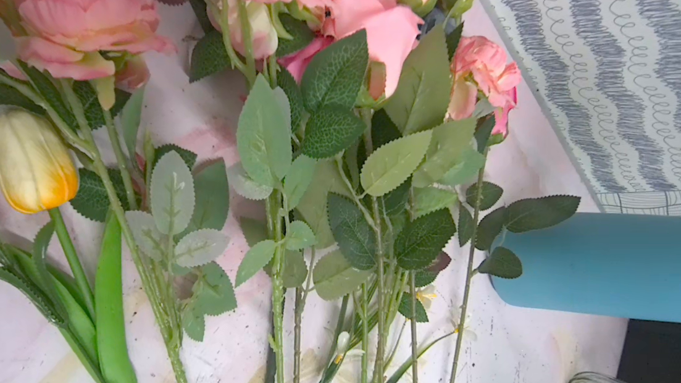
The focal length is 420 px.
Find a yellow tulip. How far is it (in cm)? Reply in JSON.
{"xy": [31, 157], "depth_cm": 18.6}
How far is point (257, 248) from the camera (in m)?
0.239
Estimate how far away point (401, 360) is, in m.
0.378
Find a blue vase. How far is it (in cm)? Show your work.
Location: (657, 268)
Opposite edges: (645, 319), (652, 215)
Apparent span = sqrt((652 - 645)^2 + (319 - 215)^2) = 104 px
True span: about 8.3 cm
Depth = focal length * true span / apparent span = 420 * 8.3 / 104 = 33.5 cm
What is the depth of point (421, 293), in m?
0.373
